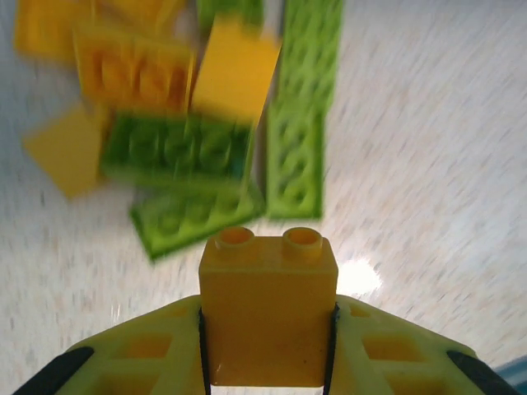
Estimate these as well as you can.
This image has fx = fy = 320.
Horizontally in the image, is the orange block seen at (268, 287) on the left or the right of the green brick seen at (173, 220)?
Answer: Right
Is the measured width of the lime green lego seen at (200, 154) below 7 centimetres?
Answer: Yes
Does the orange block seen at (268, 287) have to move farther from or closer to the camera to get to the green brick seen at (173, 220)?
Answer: Farther
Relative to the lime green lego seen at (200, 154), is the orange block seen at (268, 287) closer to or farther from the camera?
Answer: Closer
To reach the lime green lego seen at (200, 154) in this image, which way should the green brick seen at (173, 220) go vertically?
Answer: Up
